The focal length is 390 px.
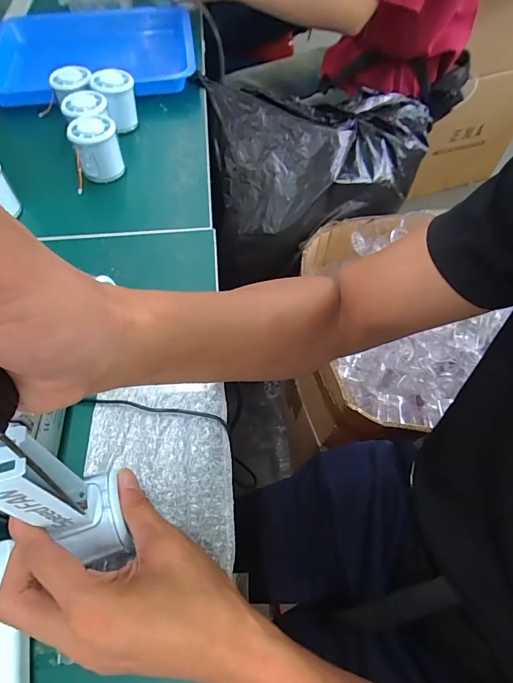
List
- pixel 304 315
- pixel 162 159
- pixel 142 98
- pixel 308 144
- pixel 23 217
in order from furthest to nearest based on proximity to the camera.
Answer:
pixel 308 144 > pixel 142 98 > pixel 162 159 > pixel 23 217 > pixel 304 315

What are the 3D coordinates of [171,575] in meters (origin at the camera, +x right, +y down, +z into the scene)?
(-0.049, 0.134, 0.212)

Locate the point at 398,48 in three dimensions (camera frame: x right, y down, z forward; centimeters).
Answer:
(28.1, -58.3, 83.1)

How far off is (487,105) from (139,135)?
1392 millimetres

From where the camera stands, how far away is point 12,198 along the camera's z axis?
0.479 m

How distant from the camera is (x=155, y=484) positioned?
309 mm

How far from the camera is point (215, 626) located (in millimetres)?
207

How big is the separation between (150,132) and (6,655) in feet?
2.011

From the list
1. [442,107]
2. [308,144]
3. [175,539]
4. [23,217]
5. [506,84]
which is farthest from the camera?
[506,84]

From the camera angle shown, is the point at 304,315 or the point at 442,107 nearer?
the point at 304,315

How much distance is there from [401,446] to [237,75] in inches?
44.34

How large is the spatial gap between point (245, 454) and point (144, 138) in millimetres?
778

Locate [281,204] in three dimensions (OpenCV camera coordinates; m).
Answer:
(0.043, -0.243, 0.718)

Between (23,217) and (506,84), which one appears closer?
(23,217)

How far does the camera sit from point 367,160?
0.800 meters

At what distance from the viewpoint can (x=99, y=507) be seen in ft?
0.812

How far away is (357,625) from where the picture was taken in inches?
15.26

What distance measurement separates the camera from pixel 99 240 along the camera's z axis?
0.464m

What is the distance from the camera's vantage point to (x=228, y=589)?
225 mm

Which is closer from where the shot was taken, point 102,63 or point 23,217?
point 23,217

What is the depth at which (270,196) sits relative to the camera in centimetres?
70.5

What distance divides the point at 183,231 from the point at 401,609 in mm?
463

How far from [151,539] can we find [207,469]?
87 millimetres
